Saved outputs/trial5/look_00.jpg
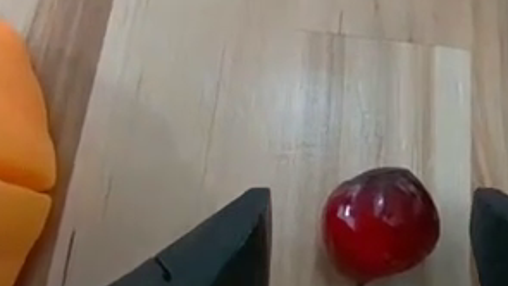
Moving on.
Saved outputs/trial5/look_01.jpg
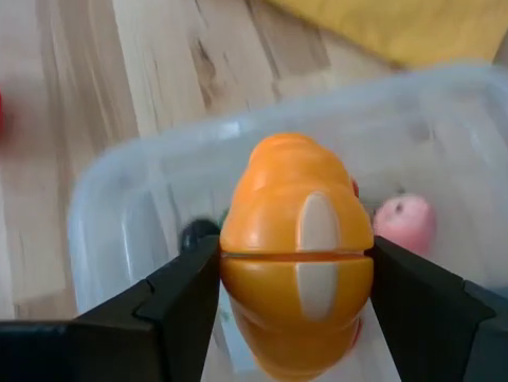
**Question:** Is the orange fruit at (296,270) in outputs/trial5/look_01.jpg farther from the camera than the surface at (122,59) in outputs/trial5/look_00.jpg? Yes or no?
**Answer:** no

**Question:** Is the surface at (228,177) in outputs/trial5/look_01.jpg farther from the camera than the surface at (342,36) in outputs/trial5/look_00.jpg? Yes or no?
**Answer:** yes

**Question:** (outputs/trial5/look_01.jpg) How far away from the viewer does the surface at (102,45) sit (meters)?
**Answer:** 0.237 m

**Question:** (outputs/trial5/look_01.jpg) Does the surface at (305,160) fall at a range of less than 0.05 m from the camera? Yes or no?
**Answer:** no

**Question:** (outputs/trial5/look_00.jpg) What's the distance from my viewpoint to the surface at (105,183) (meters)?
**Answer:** 0.126 m

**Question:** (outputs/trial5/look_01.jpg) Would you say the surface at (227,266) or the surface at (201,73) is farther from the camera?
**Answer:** the surface at (201,73)

